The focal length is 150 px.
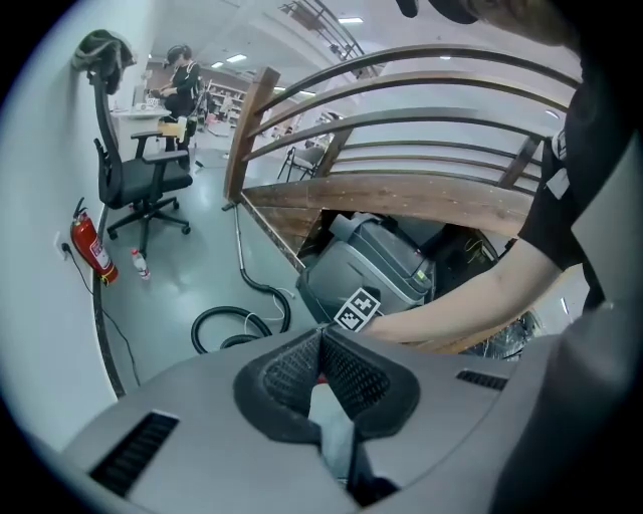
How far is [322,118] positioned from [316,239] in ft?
15.32

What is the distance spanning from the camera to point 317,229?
1.14 metres

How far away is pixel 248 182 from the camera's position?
2019mm

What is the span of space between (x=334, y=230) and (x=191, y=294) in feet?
3.07

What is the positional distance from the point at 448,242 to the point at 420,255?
444 millimetres

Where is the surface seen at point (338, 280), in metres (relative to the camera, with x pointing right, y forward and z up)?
(0.092, 0.838, -0.152)

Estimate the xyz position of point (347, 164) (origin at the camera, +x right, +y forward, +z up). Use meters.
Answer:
(0.399, 2.165, 1.410)

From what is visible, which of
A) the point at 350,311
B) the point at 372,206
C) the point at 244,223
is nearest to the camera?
the point at 350,311

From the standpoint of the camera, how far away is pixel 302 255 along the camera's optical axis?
4.325ft

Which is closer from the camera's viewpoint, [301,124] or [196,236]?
[196,236]

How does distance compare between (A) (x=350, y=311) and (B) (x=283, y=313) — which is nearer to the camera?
(A) (x=350, y=311)

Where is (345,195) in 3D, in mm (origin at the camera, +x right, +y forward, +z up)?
(138, 853, 344)

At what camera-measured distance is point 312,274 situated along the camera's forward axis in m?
1.02

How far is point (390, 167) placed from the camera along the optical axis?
1801 mm

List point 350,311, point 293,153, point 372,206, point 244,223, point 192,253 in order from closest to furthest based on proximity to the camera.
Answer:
1. point 350,311
2. point 372,206
3. point 192,253
4. point 244,223
5. point 293,153

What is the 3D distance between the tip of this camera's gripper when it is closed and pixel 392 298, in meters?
0.63

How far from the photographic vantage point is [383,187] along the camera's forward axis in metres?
0.71

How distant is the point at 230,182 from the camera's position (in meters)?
1.37

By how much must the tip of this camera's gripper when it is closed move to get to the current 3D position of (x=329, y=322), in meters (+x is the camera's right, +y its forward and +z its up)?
(0.040, 0.831, -0.402)

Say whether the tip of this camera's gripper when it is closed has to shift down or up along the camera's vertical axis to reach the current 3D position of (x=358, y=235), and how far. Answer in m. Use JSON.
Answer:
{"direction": "up", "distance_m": 0.143}

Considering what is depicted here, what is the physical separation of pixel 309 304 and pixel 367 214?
728mm

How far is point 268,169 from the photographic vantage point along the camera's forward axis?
2743 millimetres

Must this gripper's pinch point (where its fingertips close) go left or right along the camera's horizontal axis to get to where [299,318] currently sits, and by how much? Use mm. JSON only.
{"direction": "left", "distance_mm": 160}

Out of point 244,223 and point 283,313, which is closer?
point 283,313

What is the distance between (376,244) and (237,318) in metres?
0.87

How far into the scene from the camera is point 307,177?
9.463 feet

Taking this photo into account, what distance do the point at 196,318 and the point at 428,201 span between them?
52.44 inches
